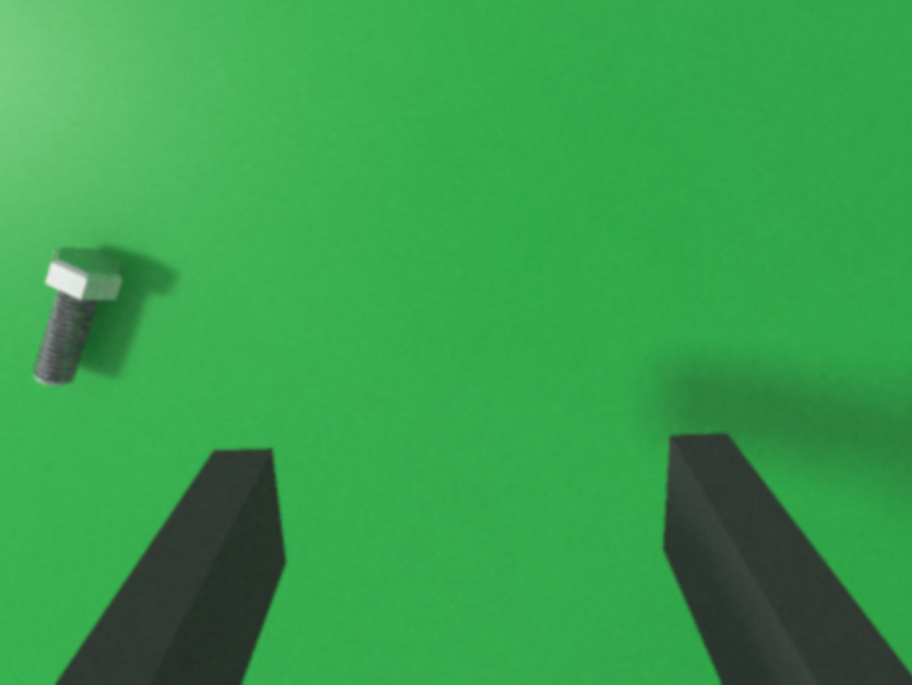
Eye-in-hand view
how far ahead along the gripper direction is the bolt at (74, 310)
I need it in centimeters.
Around 7.1 cm to go.
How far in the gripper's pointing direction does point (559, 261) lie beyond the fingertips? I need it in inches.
Around 2.8 in to go.
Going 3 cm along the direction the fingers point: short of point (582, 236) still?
yes
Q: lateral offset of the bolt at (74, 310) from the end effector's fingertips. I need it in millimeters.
Maybe 98 mm to the left.
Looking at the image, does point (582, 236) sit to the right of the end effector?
yes
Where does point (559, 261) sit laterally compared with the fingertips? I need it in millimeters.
Close to 22 mm to the right.
